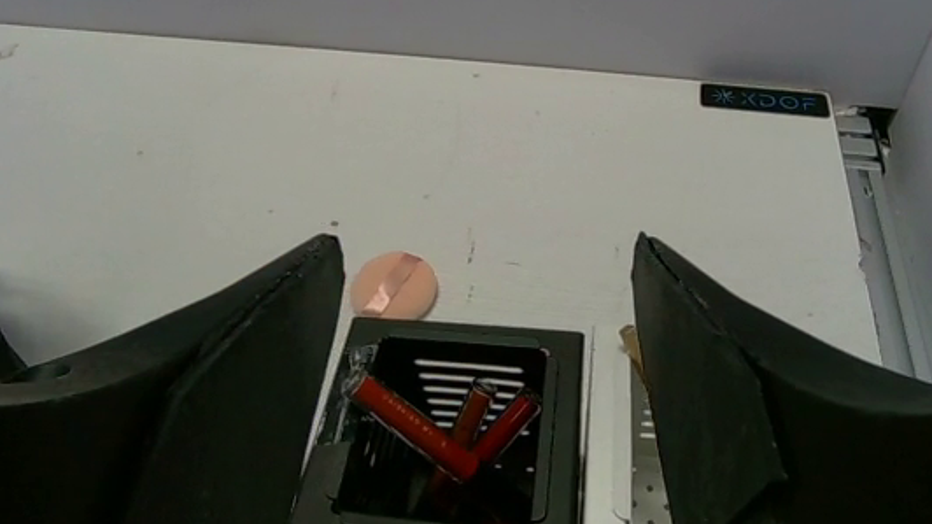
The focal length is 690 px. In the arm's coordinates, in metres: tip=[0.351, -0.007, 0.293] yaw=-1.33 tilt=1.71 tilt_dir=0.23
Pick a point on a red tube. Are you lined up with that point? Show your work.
Red tube: pixel (365, 389)
Where the gripper would land, going straight down: (516, 521)
Gap right in the picture: about -0.062 m
Gap up in the picture: about 0.049 m
Picture right, in the arm's axes = (cos(yaw), sin(yaw)) = (cos(-1.33), sin(-1.33)) = (0.238, -0.971)
Picture up, in the arm's axes = (-sin(yaw), cos(yaw)) = (0.971, 0.238)
Move = gap right * picture right + gap up * picture up = -0.062 * (0.238, -0.971) + 0.049 * (0.971, 0.238) = (0.033, 0.072) m
New position = tip + move = (0.351, -0.007) + (0.033, 0.072) = (0.384, 0.065) m
Length of the move = sqrt(0.033^2 + 0.072^2) = 0.079 m
Lined up (within 0.02 m)? 0.079 >= 0.02, so no
